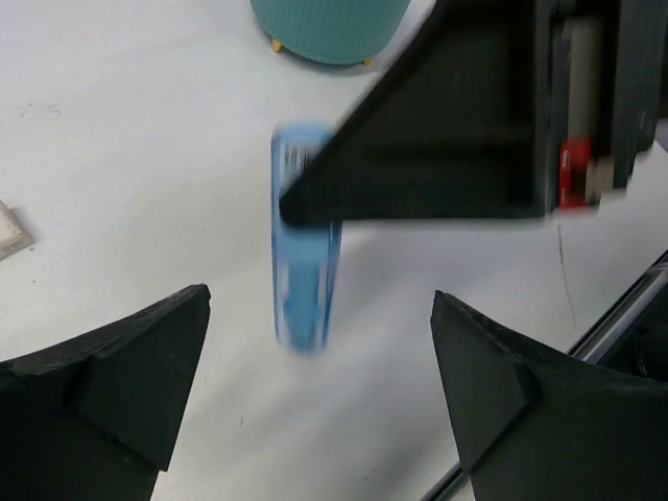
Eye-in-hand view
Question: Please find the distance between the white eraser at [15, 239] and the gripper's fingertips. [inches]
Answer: 8.8

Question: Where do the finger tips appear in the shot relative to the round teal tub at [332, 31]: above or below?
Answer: below

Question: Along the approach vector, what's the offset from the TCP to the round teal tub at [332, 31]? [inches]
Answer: 10.9

